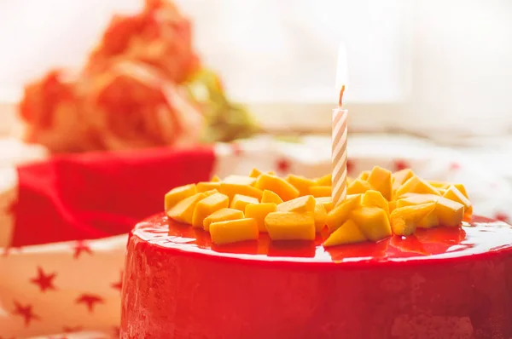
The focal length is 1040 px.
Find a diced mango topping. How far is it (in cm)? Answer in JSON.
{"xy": [317, 209], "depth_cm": 35.7}
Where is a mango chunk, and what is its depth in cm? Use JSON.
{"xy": [441, 208], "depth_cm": 36.3}
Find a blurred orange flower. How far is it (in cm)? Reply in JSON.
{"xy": [140, 110], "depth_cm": 68.3}
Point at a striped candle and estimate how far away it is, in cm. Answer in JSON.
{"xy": [339, 152], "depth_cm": 36.2}
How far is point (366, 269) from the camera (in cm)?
32.3
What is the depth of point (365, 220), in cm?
34.4
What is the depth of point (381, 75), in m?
0.883
